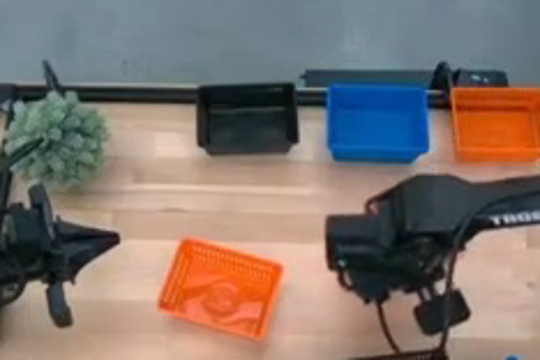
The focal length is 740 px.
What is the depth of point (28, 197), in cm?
91.0
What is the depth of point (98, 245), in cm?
90.0
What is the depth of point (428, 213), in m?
0.72
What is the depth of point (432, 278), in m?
0.90
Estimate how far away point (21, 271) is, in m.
0.86
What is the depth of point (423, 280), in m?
0.89
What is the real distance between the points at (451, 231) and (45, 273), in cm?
47.9
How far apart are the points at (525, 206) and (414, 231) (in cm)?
10.6
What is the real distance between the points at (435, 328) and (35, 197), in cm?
51.0
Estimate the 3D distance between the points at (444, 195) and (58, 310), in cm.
44.6
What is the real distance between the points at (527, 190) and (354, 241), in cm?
18.8
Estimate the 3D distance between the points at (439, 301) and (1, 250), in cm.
52.4
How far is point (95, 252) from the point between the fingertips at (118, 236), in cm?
3.5
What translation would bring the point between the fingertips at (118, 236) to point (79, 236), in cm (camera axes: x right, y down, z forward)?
-4.5, 0.0, -1.6
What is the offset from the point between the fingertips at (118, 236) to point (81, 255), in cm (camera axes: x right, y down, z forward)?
-3.9, 2.2, -2.8
